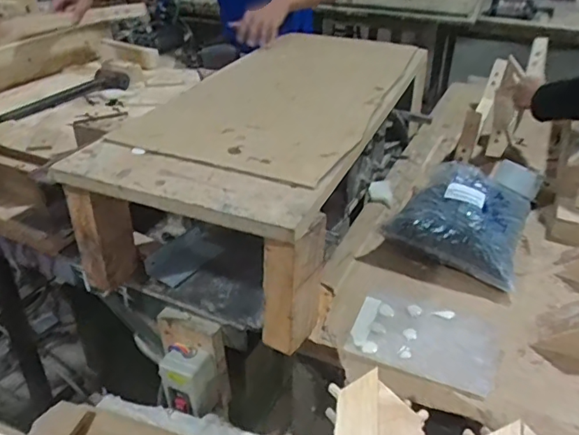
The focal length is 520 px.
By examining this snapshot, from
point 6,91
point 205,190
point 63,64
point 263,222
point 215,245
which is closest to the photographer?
point 263,222

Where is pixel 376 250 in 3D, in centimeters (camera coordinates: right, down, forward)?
(14.4, 5.5, 87.0)

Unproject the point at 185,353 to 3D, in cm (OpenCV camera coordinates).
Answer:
(-14.8, 19.3, 74.4)

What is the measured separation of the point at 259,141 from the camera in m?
0.747

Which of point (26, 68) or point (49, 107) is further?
point (26, 68)

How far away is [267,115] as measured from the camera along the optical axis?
83.0cm

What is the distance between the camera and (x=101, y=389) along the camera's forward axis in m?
1.503

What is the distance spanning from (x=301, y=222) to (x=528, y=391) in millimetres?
354

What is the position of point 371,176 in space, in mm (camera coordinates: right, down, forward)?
(160, -79, 1017)

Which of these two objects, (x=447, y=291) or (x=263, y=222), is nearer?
(x=263, y=222)

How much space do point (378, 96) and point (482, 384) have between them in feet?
1.737

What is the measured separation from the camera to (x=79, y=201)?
27.43 inches

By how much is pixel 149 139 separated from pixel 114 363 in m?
0.799

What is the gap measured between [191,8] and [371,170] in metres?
1.904

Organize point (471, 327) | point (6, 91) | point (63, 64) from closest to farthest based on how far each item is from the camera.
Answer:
1. point (471, 327)
2. point (6, 91)
3. point (63, 64)

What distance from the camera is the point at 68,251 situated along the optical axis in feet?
2.778

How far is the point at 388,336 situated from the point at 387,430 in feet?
0.616

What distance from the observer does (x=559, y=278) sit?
2.683 ft

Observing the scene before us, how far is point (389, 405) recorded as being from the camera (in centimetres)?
55.1

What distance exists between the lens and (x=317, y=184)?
2.117 ft

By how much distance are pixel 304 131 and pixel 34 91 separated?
1055mm

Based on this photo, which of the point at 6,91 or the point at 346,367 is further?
the point at 6,91

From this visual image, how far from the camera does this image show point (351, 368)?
685mm
